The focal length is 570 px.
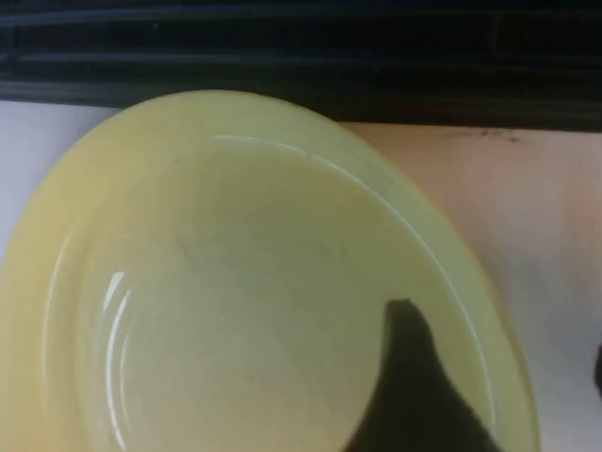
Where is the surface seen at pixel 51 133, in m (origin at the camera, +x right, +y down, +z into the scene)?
(-0.103, -0.042, 0.243)

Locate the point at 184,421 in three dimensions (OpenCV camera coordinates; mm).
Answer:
(-39, 69, 208)

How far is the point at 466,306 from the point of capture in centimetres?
15.8

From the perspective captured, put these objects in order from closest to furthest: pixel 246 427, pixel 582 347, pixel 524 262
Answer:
pixel 582 347 < pixel 524 262 < pixel 246 427

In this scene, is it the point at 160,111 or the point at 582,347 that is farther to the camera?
the point at 160,111

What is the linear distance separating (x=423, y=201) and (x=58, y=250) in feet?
0.479

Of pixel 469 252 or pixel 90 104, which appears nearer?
pixel 469 252

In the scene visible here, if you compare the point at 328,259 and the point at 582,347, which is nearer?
the point at 582,347

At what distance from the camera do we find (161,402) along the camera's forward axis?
0.213 meters

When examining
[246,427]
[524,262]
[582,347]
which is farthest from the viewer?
[246,427]

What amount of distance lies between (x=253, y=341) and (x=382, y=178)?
2.78 inches

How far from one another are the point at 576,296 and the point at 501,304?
0.018 meters

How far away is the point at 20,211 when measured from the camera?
0.836 ft

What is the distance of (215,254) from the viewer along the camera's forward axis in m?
0.199

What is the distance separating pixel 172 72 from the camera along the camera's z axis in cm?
19.2

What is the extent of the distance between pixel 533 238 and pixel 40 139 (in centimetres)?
20.1

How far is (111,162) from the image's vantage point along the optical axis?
21.2 centimetres

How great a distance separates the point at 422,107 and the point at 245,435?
0.122 m

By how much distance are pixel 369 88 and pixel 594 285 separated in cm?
7.7

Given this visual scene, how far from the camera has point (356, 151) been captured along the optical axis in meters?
0.168

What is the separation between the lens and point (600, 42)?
0.127m

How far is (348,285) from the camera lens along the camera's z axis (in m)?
0.175

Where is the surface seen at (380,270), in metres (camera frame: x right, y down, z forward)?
(0.026, 0.012, 0.170)
